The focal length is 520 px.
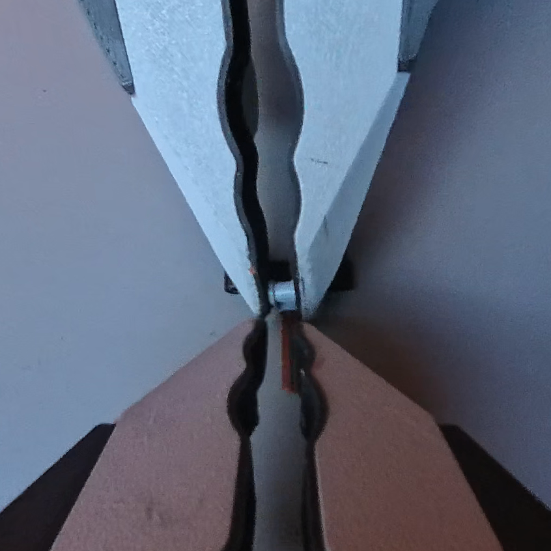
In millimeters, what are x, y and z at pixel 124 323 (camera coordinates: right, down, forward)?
(-47, 17, 163)

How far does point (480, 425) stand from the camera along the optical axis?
145 millimetres

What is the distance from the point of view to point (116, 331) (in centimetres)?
16.2

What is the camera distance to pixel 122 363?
0.158 meters

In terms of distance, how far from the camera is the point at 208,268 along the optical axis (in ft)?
0.555

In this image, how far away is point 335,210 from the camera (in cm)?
13.3

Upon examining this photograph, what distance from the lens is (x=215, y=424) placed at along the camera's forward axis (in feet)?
0.300

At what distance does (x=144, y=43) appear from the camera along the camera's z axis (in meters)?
0.129

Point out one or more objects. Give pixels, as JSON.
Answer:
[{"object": "thin red axle", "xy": [290, 355]}]

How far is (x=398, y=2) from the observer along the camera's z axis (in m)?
0.117
